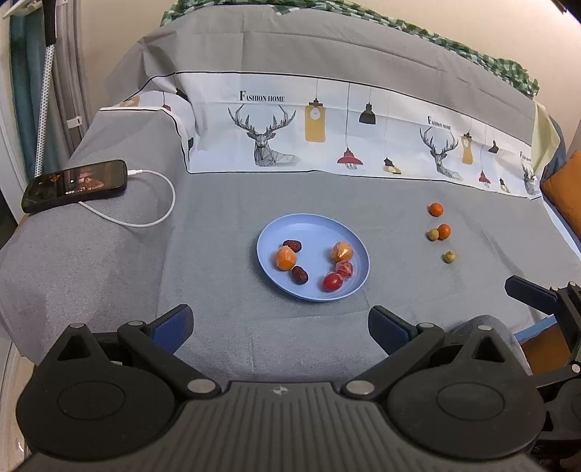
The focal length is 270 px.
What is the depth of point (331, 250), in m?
0.49
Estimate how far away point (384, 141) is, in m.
0.76
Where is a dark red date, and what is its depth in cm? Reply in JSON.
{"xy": [299, 274], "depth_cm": 42.7}
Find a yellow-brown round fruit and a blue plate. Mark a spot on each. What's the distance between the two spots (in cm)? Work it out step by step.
Yellow-brown round fruit: pixel (285, 259), depth: about 43.4 cm
Blue plate: pixel (317, 233), depth: about 51.5 cm
Offset across the image: about 7.7 cm
Depth offset = 51.5 - 43.4 = 8.1 cm
Straight-line distance = sqrt(offset across the image^2 + depth offset^2) = sqrt(7.7^2 + 8.1^2) = 11.2 cm
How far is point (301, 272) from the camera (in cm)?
42.9
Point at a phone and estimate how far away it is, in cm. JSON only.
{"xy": [104, 179], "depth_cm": 29.6}
